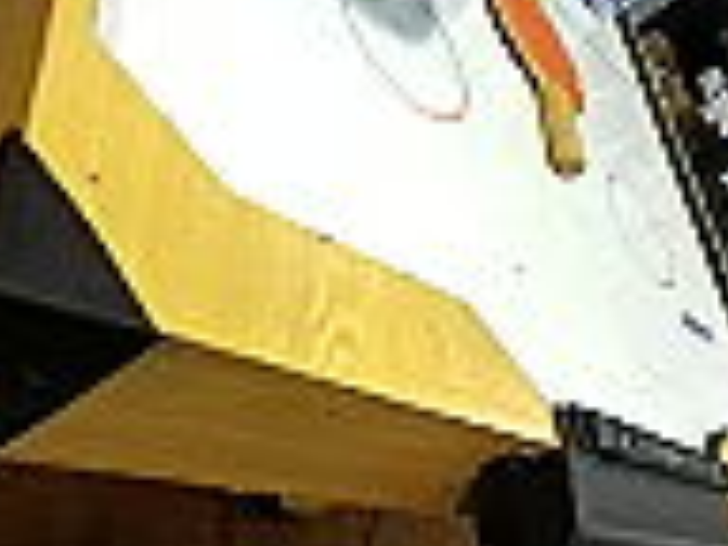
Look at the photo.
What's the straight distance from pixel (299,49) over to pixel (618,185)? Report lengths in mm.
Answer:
Around 432 mm.
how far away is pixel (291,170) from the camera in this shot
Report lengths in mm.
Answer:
Around 311 mm.
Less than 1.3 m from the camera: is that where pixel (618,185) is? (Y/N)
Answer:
Y.
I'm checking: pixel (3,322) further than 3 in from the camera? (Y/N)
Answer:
Y.
